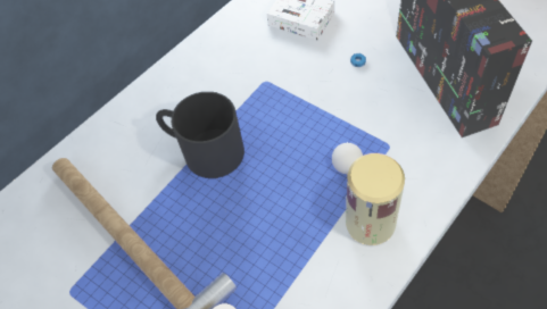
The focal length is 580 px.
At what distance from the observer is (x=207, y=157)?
0.773m

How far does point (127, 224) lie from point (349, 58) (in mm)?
420

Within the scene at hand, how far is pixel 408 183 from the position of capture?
0.787 m

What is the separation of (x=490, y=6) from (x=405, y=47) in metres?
0.206

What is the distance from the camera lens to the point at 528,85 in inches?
33.91

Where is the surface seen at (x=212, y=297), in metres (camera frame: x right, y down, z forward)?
(-0.072, 0.169, 0.697)

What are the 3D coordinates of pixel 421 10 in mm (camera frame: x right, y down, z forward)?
(210, -204, 814)

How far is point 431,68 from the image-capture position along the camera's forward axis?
2.765 ft

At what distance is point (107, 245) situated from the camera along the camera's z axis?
776 millimetres

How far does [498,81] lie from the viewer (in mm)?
729

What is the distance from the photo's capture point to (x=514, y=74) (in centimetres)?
72.9

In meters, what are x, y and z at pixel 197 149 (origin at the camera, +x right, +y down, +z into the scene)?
(-0.097, -0.007, 0.758)

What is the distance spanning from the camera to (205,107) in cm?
81.6

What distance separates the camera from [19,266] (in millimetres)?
771
